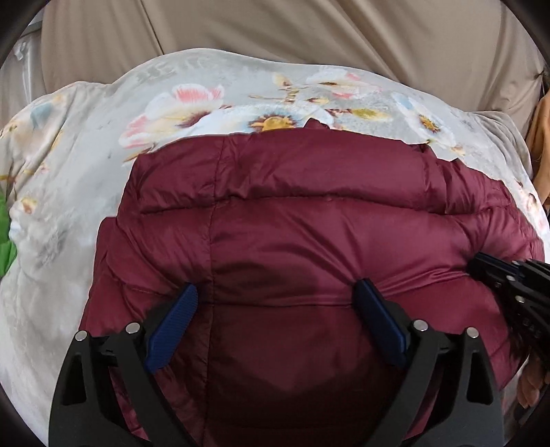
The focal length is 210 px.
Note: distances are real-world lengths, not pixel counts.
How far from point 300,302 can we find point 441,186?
13.1 centimetres

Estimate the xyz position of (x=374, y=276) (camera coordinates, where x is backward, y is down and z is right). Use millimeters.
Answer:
(-107, 30, 56)

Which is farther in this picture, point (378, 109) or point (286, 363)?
point (378, 109)

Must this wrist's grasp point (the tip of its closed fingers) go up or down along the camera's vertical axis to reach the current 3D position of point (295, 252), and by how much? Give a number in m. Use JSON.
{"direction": "up", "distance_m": 0.020}

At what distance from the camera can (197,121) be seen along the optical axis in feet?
0.929

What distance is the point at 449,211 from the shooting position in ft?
0.415

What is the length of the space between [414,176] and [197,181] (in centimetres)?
14.5

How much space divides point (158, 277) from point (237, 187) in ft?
0.238

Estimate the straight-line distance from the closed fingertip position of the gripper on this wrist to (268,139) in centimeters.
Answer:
9.2

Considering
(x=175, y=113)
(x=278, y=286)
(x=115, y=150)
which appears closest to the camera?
(x=278, y=286)

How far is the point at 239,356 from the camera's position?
0.088 m

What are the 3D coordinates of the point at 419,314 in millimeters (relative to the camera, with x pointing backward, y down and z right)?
(-92, 52, 82)

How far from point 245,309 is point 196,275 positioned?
0.032 metres

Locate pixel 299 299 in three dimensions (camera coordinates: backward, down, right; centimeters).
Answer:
(-10.6, 4.0, 1.3)

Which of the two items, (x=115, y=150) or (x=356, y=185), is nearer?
(x=356, y=185)

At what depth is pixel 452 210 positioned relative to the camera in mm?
126

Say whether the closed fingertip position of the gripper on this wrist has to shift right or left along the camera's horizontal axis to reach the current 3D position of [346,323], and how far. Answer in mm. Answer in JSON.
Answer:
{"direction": "right", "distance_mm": 37}

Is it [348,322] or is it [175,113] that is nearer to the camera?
[348,322]

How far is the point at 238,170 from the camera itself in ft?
0.419

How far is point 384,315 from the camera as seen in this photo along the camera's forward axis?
0.252 ft

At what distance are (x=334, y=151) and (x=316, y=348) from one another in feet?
0.374

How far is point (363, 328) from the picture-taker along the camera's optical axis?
0.306 feet

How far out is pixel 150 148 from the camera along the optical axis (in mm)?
253

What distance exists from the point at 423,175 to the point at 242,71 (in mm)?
433

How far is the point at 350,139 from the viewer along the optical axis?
0.429 ft

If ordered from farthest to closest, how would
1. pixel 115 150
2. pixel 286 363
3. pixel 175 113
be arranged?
1. pixel 175 113
2. pixel 115 150
3. pixel 286 363

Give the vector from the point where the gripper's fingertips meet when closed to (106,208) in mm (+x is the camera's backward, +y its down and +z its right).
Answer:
(-53, -52, -191)
